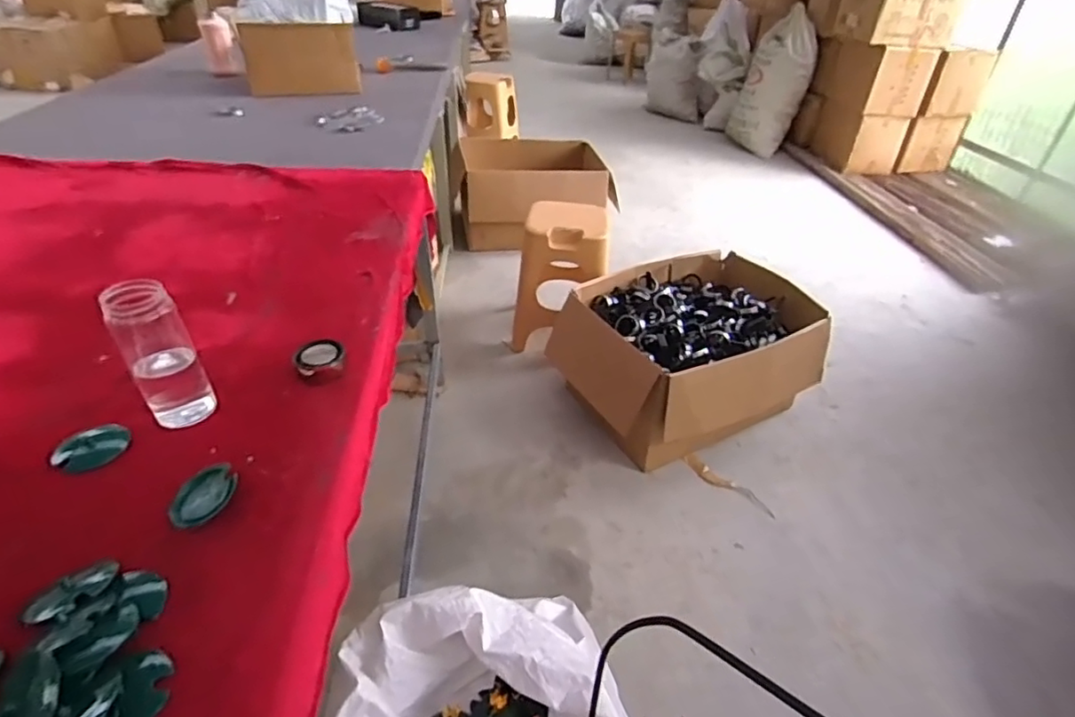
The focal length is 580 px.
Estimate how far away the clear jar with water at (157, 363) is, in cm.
71.4
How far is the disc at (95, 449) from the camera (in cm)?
71.7
